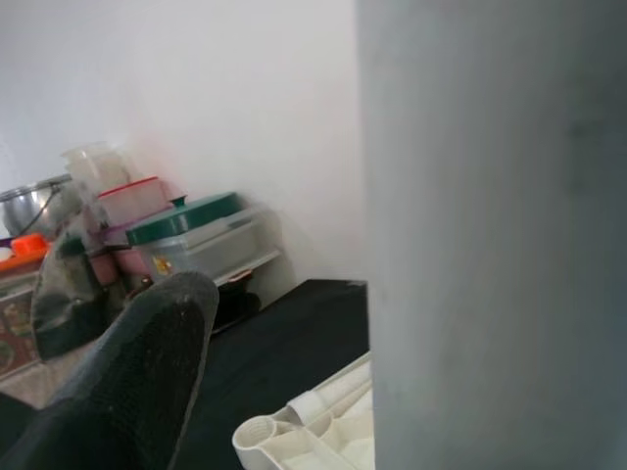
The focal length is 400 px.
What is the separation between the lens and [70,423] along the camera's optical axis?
0.064 m

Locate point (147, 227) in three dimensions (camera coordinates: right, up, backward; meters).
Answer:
(-0.369, 0.021, -0.927)

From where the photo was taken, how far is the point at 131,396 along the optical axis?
6.9cm

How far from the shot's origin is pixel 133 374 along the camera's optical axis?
6.9cm

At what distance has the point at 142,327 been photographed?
72mm

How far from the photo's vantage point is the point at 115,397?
0.067m

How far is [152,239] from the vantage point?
93.2 cm

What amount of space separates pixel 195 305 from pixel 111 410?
0.026 meters

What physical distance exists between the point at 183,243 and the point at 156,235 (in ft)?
0.293

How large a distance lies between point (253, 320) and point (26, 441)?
835 mm

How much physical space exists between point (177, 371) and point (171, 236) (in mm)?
870

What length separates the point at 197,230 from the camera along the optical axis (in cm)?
89.1

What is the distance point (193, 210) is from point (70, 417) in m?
0.869

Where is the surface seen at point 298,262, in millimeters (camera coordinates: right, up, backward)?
(-28, -61, -946)

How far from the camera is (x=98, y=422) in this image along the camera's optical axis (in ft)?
0.216

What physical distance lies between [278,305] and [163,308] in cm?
85.1

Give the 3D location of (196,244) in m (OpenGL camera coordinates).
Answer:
(-0.248, -0.016, -0.891)

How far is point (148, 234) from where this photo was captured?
0.933 meters
